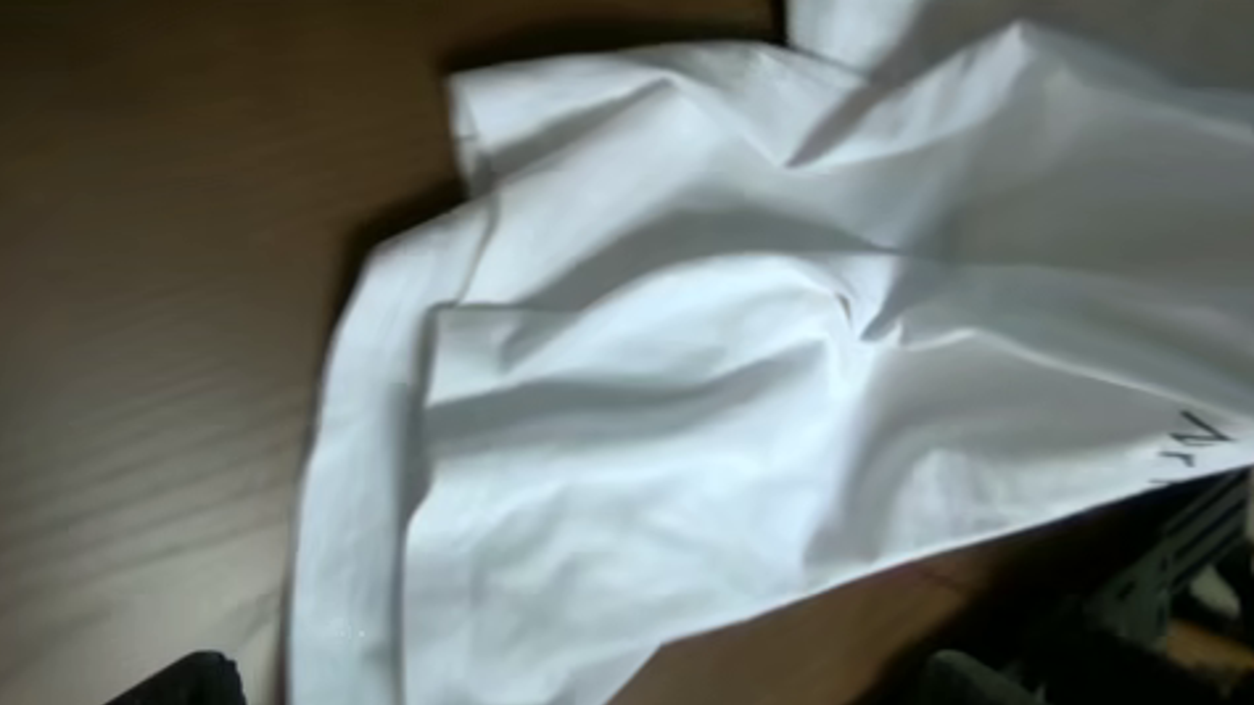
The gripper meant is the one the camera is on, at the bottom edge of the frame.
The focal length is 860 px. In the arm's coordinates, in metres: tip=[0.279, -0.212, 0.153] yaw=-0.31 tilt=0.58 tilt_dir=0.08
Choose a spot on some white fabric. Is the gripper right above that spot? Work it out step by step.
White fabric: at (825, 318)
Going straight down, the gripper lands at: (266, 392)
Error right in the picture ≈ 0.184 m
Error up in the picture ≈ 0.010 m
Picture right, in the arm's axes = (cos(yaw), sin(yaw)) = (cos(-0.31), sin(-0.31)) = (0.952, -0.305)
Picture up, in the arm's axes = (-sin(yaw), cos(yaw)) = (0.305, 0.952)
Move = error right * picture right + error up * picture up = 0.184 * (0.952, -0.305) + 0.010 * (0.305, 0.952) = (0.178, -0.047) m
New position = tip + move = (0.279, -0.212) + (0.178, -0.047) = (0.457, -0.259) m
Length of the move = sqrt(0.178^2 + (-0.047)^2) = 0.184 m
Lined up (within 0.02 m)? 0.184 >= 0.02, so no
